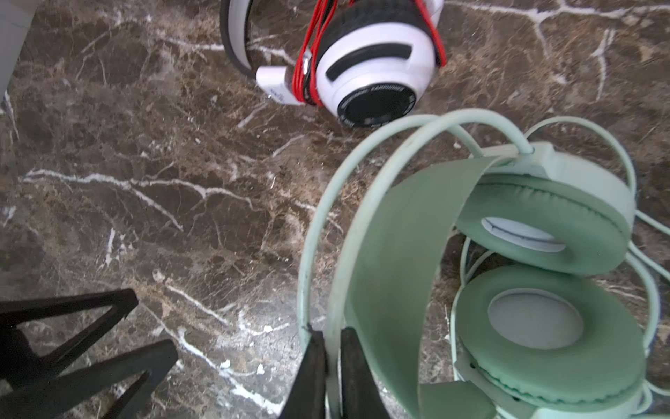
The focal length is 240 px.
Someone meant to say 'the right one' of the mint headphones @ column 538, row 191 and the white headphones @ column 364, row 72, as the camera sees them, but said 'the left one' by mistake. Which did they intend, the white headphones @ column 364, row 72 or the mint headphones @ column 538, row 191?
=> the mint headphones
After turning the printed photo 360 degrees, which side of the mint headphones @ column 538, row 191 is the white headphones @ column 364, row 72 on, right or left?
=> left
